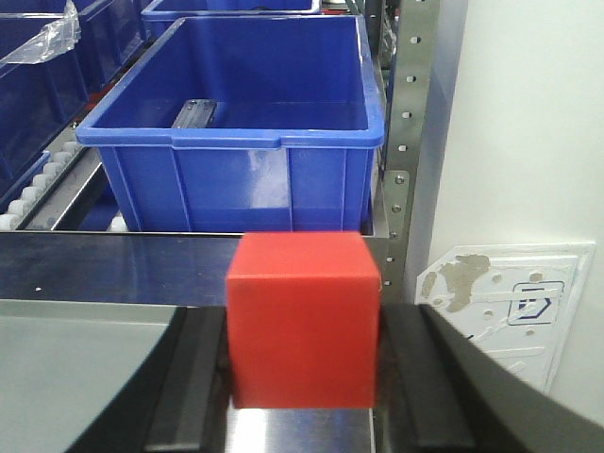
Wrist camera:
Could you tell me the width of the red block?
Roughly 1.4 inches
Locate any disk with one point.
No disk in view, so I can't say.
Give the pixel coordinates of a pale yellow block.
The camera can't see the pale yellow block from here.
Where in the image do you see a shelf, and how far from the camera (in inches)?
(122, 263), 21.3 inches
